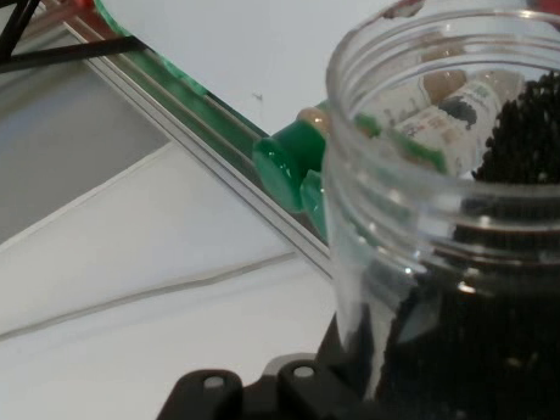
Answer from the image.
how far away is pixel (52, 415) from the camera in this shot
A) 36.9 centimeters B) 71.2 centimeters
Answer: B)
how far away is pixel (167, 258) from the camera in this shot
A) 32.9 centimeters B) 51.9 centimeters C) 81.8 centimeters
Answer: C)
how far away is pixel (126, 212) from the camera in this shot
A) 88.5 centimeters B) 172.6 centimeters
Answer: A)
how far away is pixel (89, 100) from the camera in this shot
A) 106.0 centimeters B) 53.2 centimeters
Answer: A)
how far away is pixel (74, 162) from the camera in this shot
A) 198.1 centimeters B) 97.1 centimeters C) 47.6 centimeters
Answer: B)
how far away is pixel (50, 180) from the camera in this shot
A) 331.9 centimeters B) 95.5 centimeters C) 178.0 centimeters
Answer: B)
